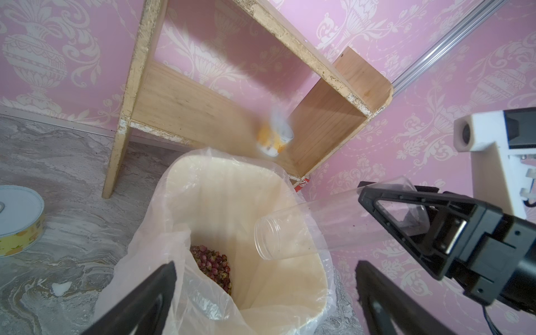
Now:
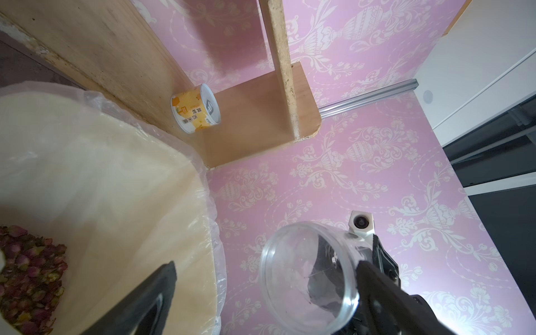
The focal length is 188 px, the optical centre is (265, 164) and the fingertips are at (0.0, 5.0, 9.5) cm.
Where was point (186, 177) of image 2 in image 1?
[276, 185]
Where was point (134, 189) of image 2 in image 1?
[248, 205]
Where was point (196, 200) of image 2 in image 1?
[286, 199]
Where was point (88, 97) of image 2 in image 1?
[204, 151]
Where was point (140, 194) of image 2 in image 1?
[252, 208]
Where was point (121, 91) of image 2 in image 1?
[224, 146]
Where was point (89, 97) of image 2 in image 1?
[205, 151]
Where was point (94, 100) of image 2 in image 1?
[207, 151]
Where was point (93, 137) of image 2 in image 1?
[214, 174]
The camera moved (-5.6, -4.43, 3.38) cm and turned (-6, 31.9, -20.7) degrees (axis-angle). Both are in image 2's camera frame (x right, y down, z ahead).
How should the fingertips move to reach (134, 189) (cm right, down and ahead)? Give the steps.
Same point in image 1: (248, 205)
Lens distortion: small, but non-square pixels can throw off triangulation
Depth ~ 25.7 cm
Right of the camera ~ -17.9 cm
Down from the camera ~ 3.1 cm
Offset = (right, down, depth) - fingertips = (-17.9, 3.1, 25.7) - (0.0, 5.0, 9.5) = (-17.9, -1.9, 16.2) cm
Between the fingers? no
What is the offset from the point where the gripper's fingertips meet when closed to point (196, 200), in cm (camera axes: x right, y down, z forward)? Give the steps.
Same point in image 1: (286, 199)
Lens distortion: small
With the camera's turn undone = (286, 199) rotated by (6, -31.9, 20.7) degrees = (166, 167)
Shift in y = 167 - 200 = -33 px
Pixels from centre = 167 - 164 = 3 px
Depth = (focal length * move down - pixels from centre * move ahead) / shift = (188 * (-4.43) - 3 * 3.38) / (-33) = (-832.84 - 10.14) / (-33) = -842.98 / (-33) = 25.5 cm
Right of the camera ~ -9.4 cm
Down from the camera ~ 4.5 cm
Offset = (right, down, depth) - fingertips = (-9.4, 4.5, 25.5) - (0.0, 5.0, 9.5) = (-9.4, -0.5, 16.0) cm
Between the fingers? no
